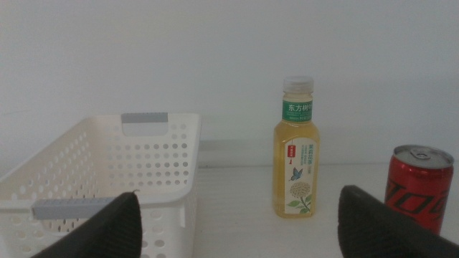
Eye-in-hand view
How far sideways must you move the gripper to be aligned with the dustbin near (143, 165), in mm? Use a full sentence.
Relative to the jaws, the side-to-side position of the dustbin near (143, 165) is 144 mm to the left.
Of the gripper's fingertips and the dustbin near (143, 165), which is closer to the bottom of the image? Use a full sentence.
The gripper's fingertips are closer to the bottom edge than the dustbin near (143, 165).
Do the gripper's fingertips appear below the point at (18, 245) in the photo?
No.
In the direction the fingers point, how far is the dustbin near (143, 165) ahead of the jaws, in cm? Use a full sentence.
Moving straight along its axis, the tool tip reaches the level of the dustbin near (143, 165) after 37.0 cm.
